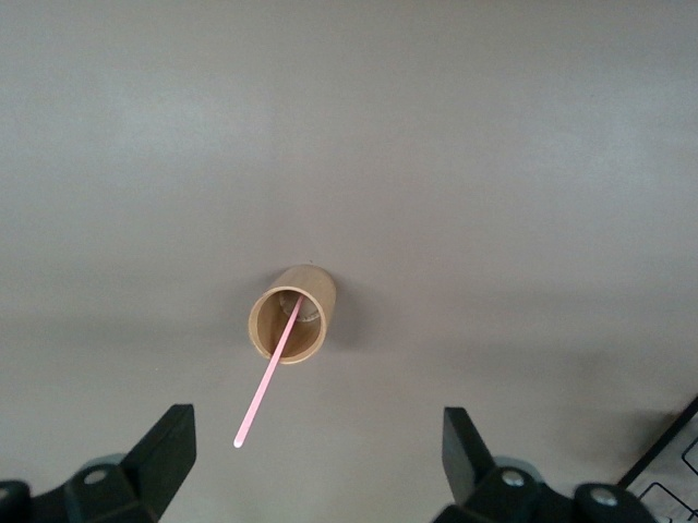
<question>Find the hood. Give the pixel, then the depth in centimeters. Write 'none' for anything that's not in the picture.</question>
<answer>none</answer>
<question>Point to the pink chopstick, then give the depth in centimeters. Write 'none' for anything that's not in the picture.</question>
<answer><266, 384>, 39.1cm</answer>
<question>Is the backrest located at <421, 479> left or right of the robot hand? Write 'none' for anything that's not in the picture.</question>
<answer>none</answer>
